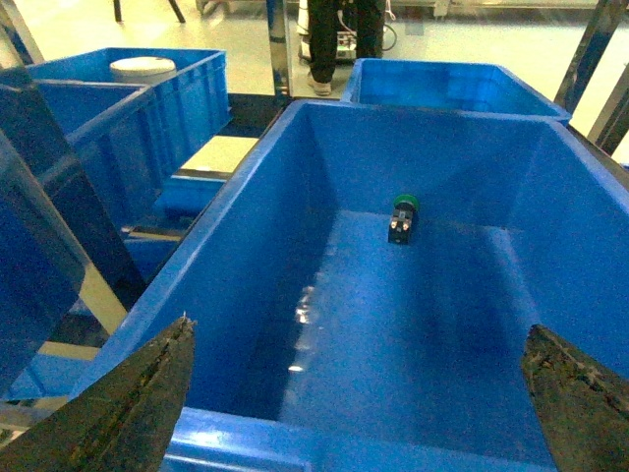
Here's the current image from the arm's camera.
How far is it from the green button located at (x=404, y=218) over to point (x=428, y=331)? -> About 17.8 centimetres.
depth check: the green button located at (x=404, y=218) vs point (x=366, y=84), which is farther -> Point (x=366, y=84).
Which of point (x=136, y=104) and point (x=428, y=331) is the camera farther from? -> Point (x=136, y=104).
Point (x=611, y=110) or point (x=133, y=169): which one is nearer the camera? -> Point (x=133, y=169).
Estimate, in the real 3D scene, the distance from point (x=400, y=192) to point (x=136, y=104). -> About 40.5 centimetres.
